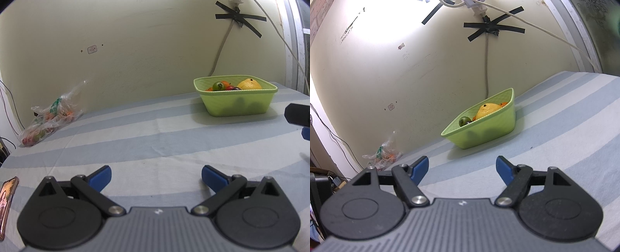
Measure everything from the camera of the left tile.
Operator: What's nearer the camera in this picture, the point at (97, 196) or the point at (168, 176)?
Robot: The point at (97, 196)
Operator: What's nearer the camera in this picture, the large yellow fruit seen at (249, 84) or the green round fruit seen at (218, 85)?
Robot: The large yellow fruit
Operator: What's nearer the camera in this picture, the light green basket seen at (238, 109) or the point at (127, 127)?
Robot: The light green basket seen at (238, 109)
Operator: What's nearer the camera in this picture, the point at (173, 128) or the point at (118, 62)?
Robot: The point at (173, 128)
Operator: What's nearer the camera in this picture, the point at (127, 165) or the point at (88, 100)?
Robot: The point at (127, 165)
